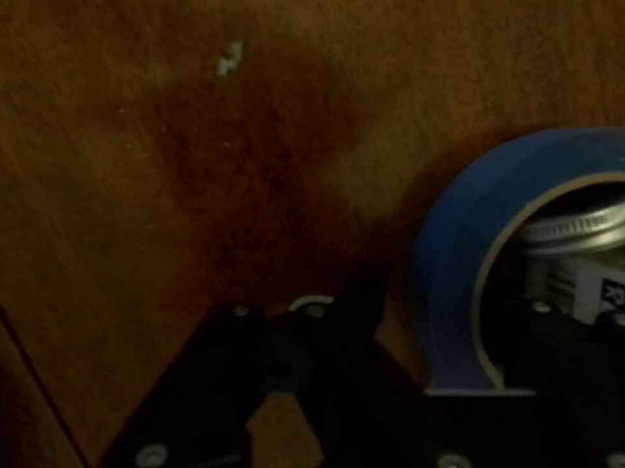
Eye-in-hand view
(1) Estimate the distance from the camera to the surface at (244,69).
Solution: 14.3 cm
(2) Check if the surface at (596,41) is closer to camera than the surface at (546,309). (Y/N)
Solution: N
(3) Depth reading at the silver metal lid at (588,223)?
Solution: 14.0 cm
